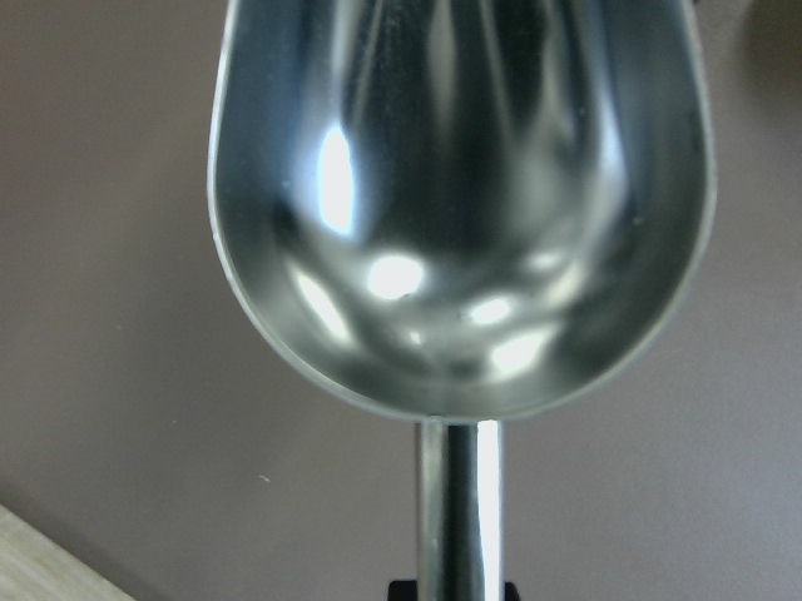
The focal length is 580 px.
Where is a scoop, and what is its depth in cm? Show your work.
Location: (460, 190)
Endpoints: (239, 300), (676, 300)
Apparent span = 676 - 239 = 437 px
Actual span ~ 8.9 cm
Distance from the camera = focal length * actual span / apparent span = 580 * 8.9 / 437 = 11.8 cm
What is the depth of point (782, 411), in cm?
29.6
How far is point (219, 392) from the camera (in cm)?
28.9
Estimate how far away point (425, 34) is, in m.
0.12
